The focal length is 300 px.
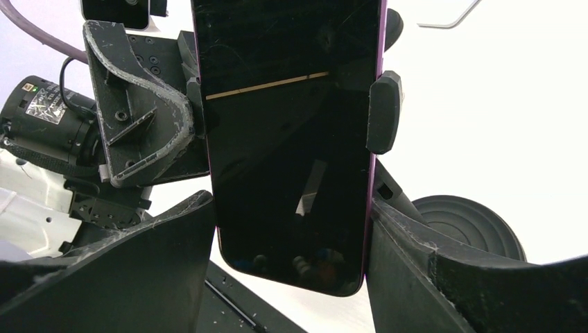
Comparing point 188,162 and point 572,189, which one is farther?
point 572,189

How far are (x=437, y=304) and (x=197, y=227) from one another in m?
0.089

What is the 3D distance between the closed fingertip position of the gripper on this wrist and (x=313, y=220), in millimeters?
45

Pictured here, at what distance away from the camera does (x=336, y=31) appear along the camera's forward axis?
0.082 m

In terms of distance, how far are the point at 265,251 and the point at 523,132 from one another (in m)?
0.271

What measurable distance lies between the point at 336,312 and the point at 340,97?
250mm

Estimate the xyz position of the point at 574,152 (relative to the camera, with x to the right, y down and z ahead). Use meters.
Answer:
(0.223, -0.010, 0.233)

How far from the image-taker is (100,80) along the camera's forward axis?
0.552 ft

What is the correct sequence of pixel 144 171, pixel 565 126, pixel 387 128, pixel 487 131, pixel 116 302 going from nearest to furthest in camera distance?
pixel 116 302, pixel 387 128, pixel 144 171, pixel 565 126, pixel 487 131

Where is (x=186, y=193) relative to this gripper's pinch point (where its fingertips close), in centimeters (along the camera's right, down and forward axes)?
(-20.2, 3.8, 43.2)

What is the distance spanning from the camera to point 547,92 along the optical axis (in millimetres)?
270

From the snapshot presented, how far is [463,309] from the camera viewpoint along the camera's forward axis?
62 mm

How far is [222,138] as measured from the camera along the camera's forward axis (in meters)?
0.104

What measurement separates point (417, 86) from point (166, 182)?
315 mm

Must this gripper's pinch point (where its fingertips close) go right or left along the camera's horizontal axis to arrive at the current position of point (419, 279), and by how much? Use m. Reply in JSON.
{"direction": "right", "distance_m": 0.038}

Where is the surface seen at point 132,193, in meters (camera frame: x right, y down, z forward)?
(-0.154, 0.027, 0.286)

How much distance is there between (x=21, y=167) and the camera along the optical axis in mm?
252

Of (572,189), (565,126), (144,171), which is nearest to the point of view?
(144,171)

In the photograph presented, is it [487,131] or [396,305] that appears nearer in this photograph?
[396,305]

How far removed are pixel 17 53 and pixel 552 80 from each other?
32.84 inches

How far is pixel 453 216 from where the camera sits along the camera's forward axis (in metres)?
0.251

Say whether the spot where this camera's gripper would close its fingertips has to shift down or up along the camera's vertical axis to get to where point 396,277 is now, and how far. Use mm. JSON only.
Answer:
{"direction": "down", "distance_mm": 19}

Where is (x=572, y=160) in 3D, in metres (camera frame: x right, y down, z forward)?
(0.220, -0.004, 0.232)

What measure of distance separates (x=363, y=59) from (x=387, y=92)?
1.2 centimetres

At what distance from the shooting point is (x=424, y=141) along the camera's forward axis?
0.321 m

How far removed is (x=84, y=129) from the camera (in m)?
0.230

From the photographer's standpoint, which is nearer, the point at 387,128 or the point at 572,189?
the point at 387,128
